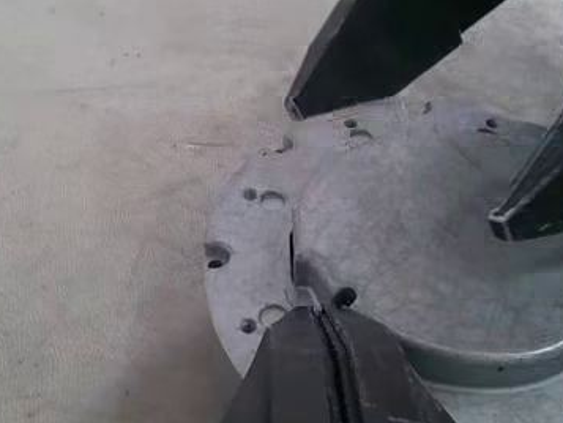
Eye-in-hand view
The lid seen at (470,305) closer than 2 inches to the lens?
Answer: no
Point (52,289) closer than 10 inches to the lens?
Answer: yes
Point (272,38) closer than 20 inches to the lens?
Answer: yes
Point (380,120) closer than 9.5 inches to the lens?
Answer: yes
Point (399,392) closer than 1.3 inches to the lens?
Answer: no
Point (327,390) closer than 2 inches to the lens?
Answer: no
